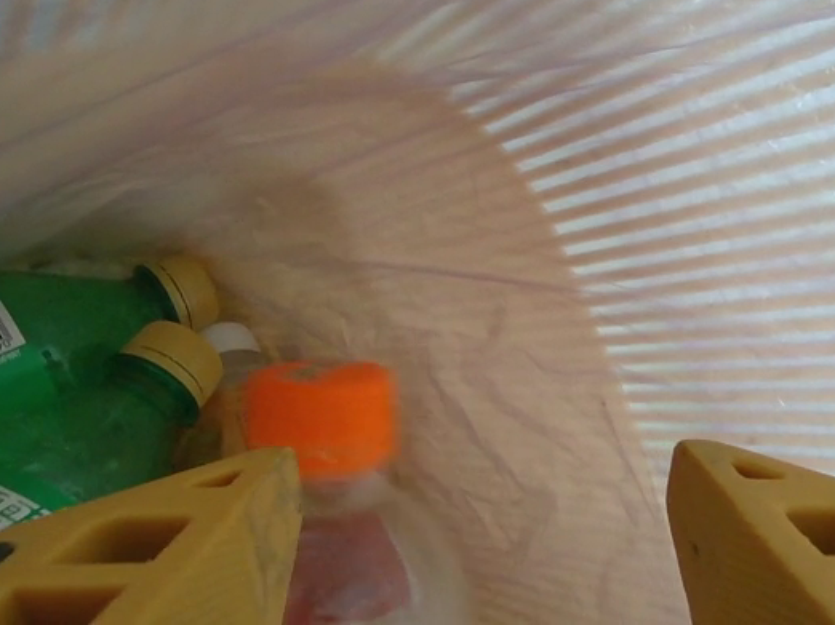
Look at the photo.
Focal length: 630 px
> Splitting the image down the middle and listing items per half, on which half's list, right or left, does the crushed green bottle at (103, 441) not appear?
right
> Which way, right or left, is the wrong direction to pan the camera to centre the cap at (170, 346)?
right
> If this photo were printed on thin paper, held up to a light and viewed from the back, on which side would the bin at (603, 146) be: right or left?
left
